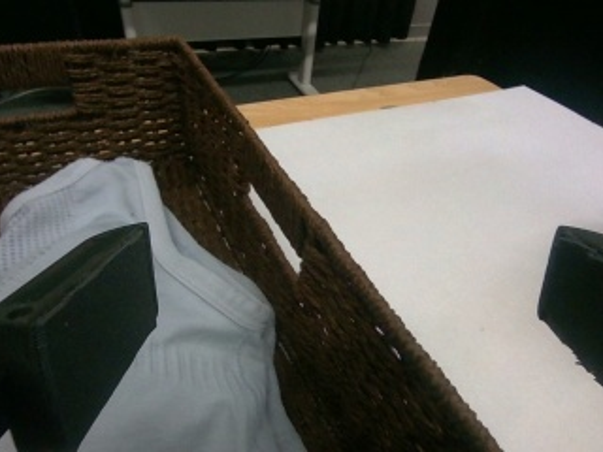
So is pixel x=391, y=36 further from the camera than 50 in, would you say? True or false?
true
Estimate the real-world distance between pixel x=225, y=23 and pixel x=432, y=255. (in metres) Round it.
Roughly 1.67 m.
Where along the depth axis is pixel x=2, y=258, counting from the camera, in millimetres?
Pixel x=2, y=258 sits about 247 mm away.
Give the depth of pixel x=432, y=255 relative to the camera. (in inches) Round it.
That's 14 in.
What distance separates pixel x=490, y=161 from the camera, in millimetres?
Close to 470 mm.
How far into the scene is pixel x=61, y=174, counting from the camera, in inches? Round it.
Somewhere near 11 in.
